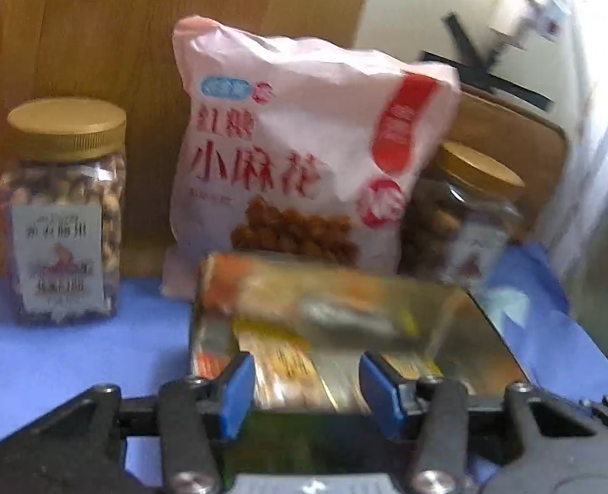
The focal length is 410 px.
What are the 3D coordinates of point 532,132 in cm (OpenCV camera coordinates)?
(28.7, -14.8, 44.6)

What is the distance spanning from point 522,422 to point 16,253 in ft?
0.958

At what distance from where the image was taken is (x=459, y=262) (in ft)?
1.238

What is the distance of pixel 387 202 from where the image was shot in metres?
0.331

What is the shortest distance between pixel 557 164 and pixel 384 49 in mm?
337

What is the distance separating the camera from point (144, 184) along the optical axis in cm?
33.3

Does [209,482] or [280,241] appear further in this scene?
[280,241]

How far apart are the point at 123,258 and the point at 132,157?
0.093 metres

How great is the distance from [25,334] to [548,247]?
678 mm

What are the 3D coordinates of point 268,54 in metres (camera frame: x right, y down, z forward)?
(-0.026, -0.140, 0.275)

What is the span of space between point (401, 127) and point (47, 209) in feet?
0.916

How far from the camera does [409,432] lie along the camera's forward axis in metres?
0.095

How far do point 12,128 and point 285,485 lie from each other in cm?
26.3

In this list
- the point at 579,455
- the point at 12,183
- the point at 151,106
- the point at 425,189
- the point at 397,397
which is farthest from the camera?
the point at 425,189

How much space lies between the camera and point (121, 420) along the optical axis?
0.280 feet

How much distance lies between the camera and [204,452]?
68 mm

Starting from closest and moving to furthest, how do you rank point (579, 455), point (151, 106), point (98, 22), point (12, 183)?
point (579, 455) → point (12, 183) → point (98, 22) → point (151, 106)

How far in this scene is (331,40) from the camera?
1.078 feet

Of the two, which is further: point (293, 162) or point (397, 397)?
point (293, 162)

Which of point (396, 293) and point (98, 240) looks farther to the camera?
point (396, 293)

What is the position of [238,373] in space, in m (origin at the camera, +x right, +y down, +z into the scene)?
(-0.019, 0.037, 0.115)

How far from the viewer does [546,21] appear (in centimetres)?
30.6

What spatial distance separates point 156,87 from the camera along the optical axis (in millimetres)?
298
